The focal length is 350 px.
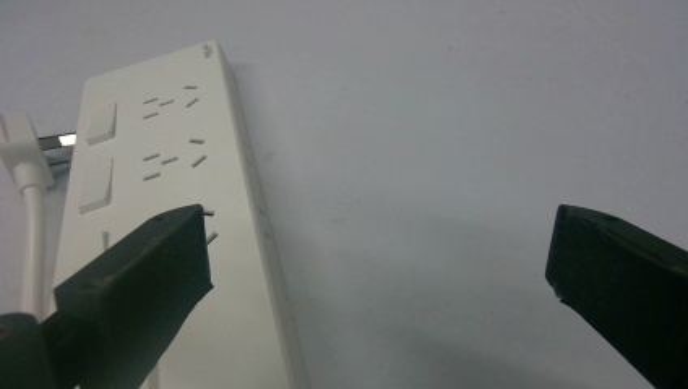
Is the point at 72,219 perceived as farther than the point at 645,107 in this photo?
No

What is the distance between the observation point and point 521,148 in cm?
18.0

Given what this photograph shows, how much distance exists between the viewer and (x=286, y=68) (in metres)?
0.240

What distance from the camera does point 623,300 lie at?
7.1 cm

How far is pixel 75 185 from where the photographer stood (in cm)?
16.9

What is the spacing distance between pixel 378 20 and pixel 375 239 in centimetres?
17.8

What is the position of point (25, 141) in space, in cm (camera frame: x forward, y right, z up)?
(18.2, -16.5, 2.7)

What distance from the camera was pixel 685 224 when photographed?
0.149 m

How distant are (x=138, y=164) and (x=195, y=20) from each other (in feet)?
0.586

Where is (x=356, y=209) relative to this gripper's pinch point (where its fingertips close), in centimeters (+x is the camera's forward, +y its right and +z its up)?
(6.0, -0.3, -0.1)

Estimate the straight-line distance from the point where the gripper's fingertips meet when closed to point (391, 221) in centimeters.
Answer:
5.6

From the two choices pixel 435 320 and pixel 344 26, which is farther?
pixel 344 26

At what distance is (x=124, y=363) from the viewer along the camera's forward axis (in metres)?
0.061

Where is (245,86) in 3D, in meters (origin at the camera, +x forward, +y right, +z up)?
(0.235, -0.065, 0.072)

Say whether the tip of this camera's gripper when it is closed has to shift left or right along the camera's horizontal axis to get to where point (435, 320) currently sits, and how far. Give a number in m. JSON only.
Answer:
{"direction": "right", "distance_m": 0.028}

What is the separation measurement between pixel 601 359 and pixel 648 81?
6.31 inches

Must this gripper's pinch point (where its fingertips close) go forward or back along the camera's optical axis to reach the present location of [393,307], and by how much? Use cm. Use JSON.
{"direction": "forward", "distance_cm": 3.2}

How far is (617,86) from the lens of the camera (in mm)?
196

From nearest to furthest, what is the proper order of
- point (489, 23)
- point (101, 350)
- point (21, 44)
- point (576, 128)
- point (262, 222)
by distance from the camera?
point (101, 350), point (262, 222), point (576, 128), point (489, 23), point (21, 44)

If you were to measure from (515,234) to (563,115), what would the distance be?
81mm

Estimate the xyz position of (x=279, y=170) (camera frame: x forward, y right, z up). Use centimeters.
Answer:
(19.1, -3.4, 1.2)

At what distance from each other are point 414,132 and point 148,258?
6.14 inches

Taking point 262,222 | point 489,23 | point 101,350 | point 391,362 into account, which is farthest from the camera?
point 489,23

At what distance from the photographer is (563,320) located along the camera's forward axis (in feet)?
0.438

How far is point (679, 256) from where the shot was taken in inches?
2.55

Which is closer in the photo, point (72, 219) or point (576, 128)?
point (72, 219)

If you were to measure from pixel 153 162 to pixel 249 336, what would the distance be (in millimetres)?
102
